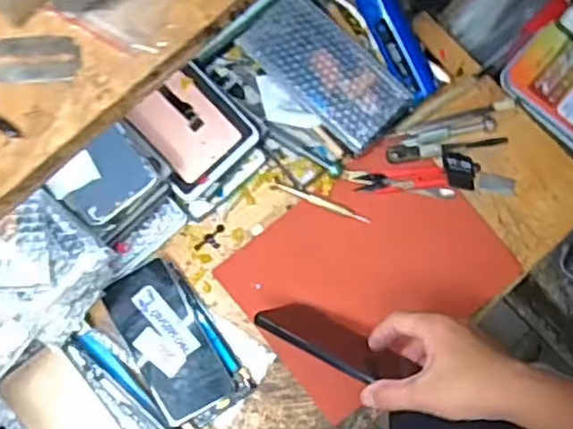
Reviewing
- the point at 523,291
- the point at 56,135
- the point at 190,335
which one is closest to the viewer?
the point at 56,135

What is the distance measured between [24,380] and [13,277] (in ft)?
0.50

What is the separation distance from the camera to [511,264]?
69.2 cm

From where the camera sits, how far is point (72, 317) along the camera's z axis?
0.64 metres

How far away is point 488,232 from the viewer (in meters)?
0.70

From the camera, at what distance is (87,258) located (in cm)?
59.3

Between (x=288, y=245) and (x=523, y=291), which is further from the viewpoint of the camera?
(x=523, y=291)

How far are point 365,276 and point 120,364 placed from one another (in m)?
0.27

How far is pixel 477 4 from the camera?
83.2cm

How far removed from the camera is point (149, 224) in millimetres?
703

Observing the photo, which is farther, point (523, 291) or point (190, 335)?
point (523, 291)

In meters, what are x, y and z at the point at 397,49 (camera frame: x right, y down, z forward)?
(0.113, -0.163, 0.696)

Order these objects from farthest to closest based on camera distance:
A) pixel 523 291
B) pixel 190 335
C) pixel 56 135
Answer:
pixel 523 291
pixel 190 335
pixel 56 135

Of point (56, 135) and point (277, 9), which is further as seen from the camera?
point (277, 9)

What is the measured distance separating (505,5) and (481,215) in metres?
0.27

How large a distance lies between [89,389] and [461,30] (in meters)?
0.59

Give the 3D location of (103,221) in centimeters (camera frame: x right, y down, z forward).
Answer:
(-16.4, 0.9, 63.5)

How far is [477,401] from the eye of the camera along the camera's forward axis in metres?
0.49

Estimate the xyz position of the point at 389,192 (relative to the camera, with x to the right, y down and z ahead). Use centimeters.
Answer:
(10.8, -2.2, 71.0)

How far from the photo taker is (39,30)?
13.48 inches

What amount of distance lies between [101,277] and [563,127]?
503mm

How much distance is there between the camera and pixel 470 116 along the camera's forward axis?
0.72 m

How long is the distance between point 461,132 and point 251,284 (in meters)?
0.27
